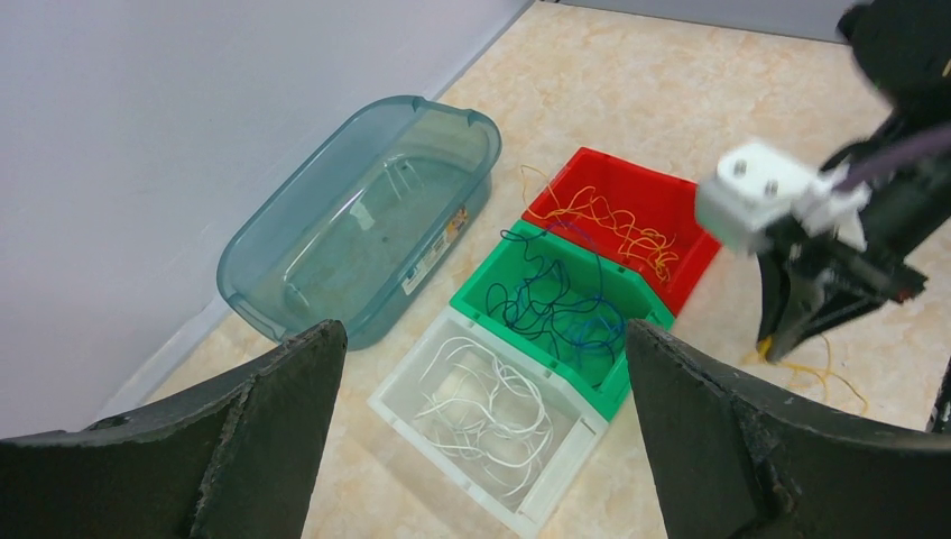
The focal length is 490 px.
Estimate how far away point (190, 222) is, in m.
0.596
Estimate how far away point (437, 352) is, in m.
0.465
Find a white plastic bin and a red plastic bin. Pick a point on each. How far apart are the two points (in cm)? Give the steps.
White plastic bin: at (453, 399), depth ~ 49.9 cm
Red plastic bin: at (642, 191), depth ~ 52.7 cm
Offset across the image ~ 29.8 cm
Depth offset = 52.7 - 49.9 = 2.8 cm
Straight-line distance = sqrt(offset across the image**2 + depth offset**2) = sqrt(29.8**2 + 2.8**2) = 29.9 cm
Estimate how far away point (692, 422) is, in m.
0.100
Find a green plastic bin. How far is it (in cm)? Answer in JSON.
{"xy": [506, 266], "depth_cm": 50.7}
